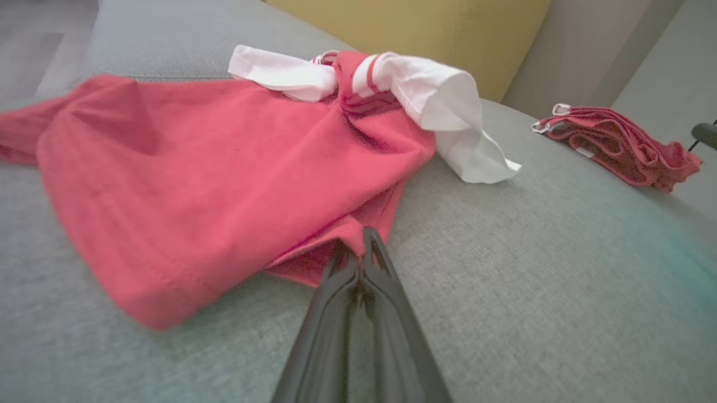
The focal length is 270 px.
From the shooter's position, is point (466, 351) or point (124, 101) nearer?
point (466, 351)

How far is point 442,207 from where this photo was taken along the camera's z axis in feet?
0.513

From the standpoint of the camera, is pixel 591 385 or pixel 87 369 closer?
pixel 87 369

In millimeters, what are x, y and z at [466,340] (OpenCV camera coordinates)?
(40, 47, 101)

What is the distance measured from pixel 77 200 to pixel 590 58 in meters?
0.878

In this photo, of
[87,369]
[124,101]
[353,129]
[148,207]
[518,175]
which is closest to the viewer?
[87,369]

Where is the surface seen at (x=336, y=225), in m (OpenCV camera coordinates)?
(-0.009, 0.005, 0.110)

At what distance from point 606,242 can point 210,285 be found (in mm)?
234

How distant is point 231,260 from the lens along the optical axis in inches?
3.42

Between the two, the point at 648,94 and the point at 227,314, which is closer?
the point at 227,314

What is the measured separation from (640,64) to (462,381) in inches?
38.74

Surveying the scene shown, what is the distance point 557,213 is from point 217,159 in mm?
218

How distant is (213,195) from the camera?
10.9 cm

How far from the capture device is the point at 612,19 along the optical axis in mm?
549

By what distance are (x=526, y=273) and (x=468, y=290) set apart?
40mm

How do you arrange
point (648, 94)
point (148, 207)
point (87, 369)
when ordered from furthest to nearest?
point (648, 94), point (148, 207), point (87, 369)

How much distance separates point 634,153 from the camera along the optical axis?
0.271m

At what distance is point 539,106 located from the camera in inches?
27.59

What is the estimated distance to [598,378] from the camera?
10.5 cm

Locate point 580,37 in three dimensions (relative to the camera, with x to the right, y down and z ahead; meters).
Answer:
(0.508, -0.407, 0.600)

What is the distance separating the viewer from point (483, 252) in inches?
5.40

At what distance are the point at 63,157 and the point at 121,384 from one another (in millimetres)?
87

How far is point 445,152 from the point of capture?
17.7 cm
